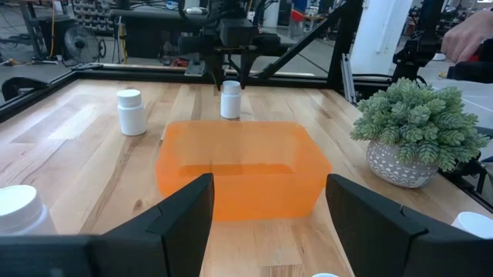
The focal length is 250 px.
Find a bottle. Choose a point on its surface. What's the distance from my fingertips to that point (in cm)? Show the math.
Where the fingertips would meet: pixel (271, 184), depth ≈ 11.0 cm
Bottle: pixel (131, 106), depth ≈ 41.1 cm
Ahead = object depth − fingertip depth = 41.1 − 11.0 = 30.1 cm
Right of the fingertips ≈ -20.4 cm
Down from the fingertips ≈ -7.6 cm
Straight-line distance = √(ahead² + right² + down²) = √(30.1² + (-20.4)² + (-7.6)²) = 37.1 cm
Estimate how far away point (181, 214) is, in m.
0.069
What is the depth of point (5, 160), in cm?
34.9
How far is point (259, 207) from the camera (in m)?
0.281
